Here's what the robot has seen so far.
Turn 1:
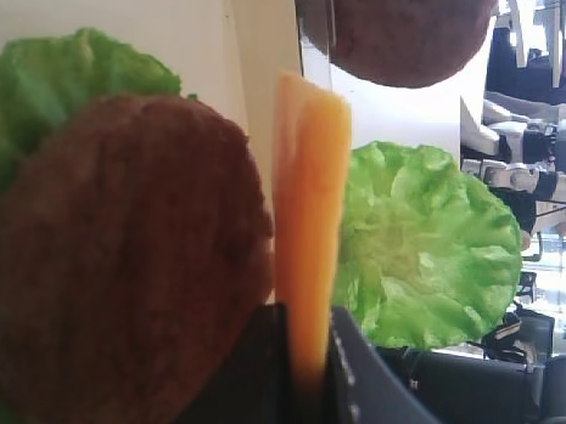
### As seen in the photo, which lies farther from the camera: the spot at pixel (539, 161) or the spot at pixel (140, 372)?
the spot at pixel (539, 161)

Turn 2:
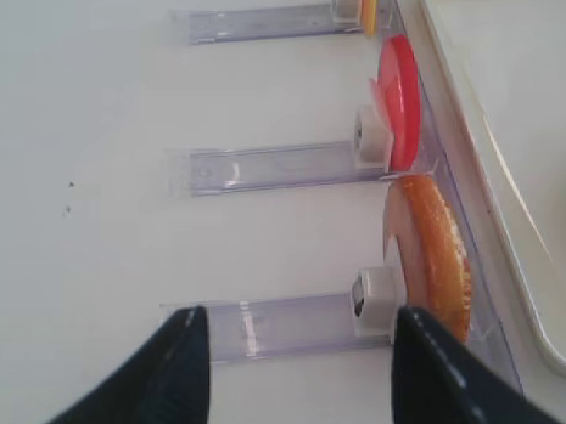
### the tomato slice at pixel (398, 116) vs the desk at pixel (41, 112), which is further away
the desk

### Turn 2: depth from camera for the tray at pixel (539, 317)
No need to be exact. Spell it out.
twelve inches

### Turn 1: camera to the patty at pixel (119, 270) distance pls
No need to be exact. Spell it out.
five inches

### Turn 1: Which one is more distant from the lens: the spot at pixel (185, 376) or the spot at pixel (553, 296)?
the spot at pixel (553, 296)

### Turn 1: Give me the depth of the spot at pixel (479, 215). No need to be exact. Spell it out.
eleven inches

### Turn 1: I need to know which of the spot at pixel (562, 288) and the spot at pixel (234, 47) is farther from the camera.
the spot at pixel (562, 288)

